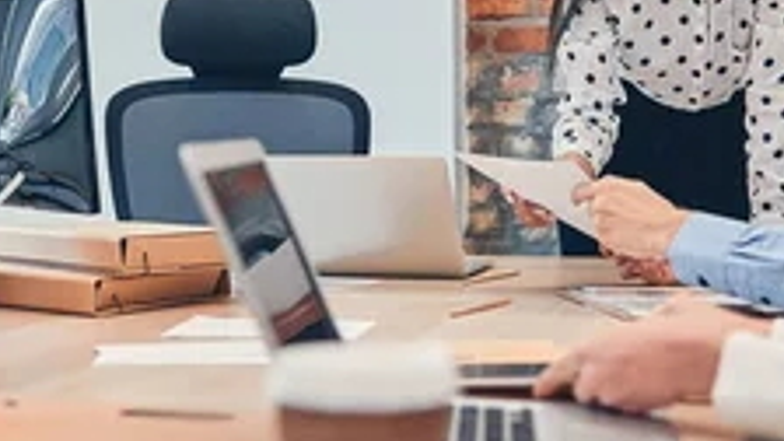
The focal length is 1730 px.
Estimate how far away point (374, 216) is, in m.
2.260
